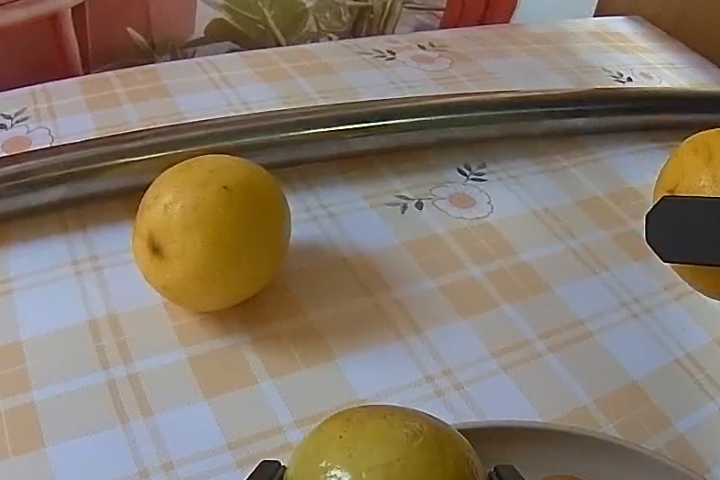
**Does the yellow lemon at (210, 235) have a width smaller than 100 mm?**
Yes

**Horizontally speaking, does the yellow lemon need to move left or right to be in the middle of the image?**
right

